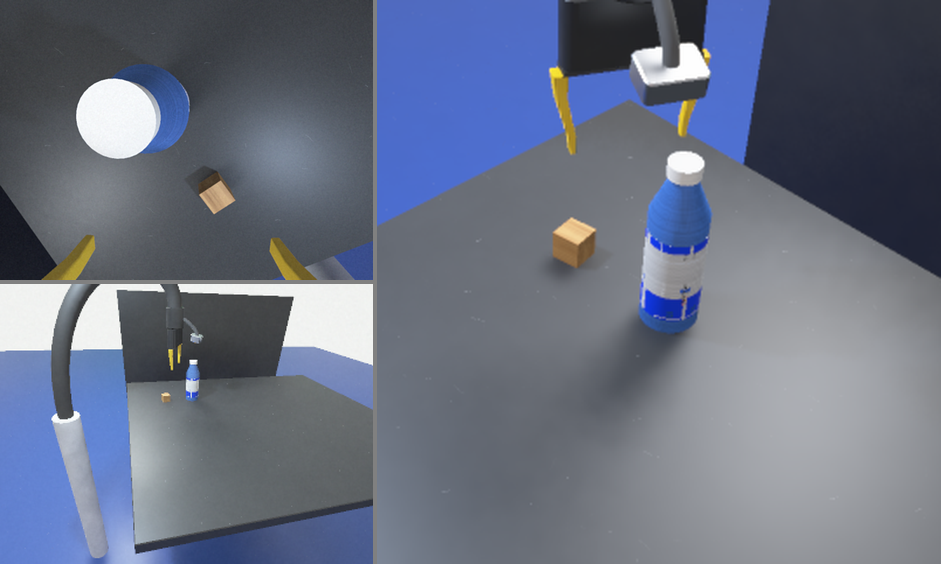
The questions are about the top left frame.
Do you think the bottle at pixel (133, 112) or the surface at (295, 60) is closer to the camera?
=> bottle at pixel (133, 112)
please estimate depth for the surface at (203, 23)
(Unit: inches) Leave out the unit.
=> 9.0
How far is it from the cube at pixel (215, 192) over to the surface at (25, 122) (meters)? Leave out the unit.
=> 0.238
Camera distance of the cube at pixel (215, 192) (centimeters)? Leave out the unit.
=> 23.6
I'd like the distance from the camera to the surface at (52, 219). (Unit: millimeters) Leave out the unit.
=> 278
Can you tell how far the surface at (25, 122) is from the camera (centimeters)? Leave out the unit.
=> 25.3
